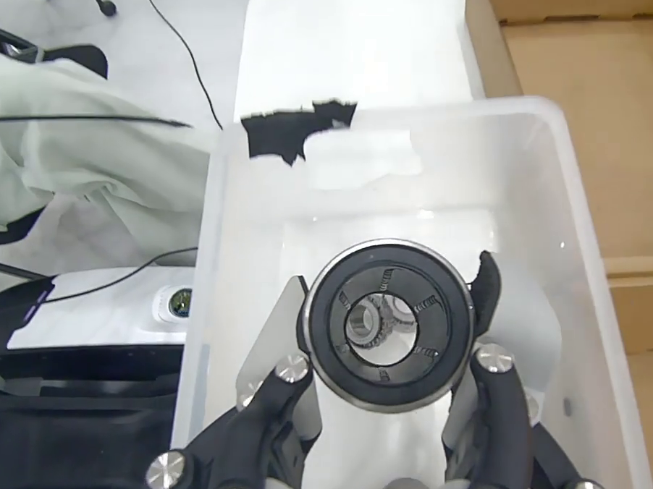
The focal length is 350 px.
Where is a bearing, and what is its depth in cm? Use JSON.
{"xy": [444, 326], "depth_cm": 10.1}
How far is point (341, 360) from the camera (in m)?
0.10
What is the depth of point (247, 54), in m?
0.36
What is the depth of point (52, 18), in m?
1.39
